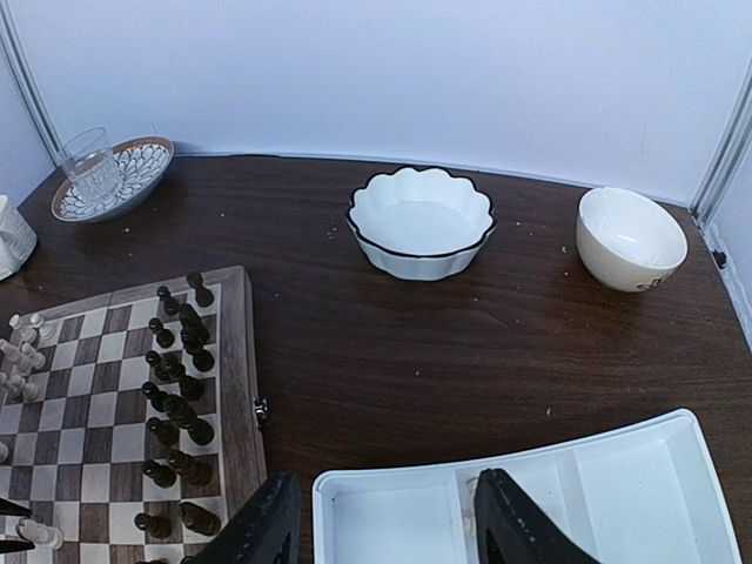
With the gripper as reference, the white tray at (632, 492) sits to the right.
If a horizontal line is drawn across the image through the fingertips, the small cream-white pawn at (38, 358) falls above it.
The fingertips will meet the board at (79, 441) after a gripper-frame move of 9.3in to the left, 4.7in down and 3.8in forward.
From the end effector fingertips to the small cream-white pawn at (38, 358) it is 14.5in.
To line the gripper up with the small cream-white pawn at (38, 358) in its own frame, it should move 12.7in to the left and 3.5in down.
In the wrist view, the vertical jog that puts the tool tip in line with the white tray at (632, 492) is 5.6in down.
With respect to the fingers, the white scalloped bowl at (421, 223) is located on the right.
